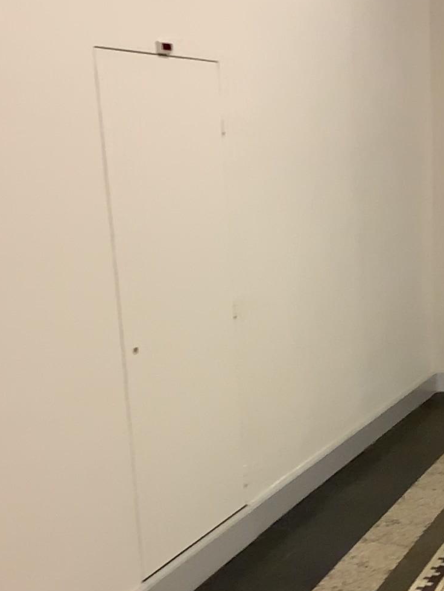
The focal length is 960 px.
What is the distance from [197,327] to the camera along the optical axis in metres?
3.29

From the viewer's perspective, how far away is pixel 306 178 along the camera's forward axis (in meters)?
4.03

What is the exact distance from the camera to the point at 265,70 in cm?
368

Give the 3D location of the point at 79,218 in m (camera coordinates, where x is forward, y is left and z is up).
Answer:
(2.73, 0.39, 0.21)

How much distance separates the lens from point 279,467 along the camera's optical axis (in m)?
3.87

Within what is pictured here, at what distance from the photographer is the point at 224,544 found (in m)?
3.40

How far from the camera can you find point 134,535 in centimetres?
299

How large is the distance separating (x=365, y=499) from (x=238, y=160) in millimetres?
1478

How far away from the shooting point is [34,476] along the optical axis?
2572 mm

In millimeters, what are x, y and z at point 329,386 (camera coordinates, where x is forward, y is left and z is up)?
(4270, -478, -409)

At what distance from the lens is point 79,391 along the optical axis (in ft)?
8.99

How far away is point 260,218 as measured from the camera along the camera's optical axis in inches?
145

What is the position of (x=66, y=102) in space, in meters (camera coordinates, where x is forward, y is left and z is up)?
(2.66, 0.41, 0.52)
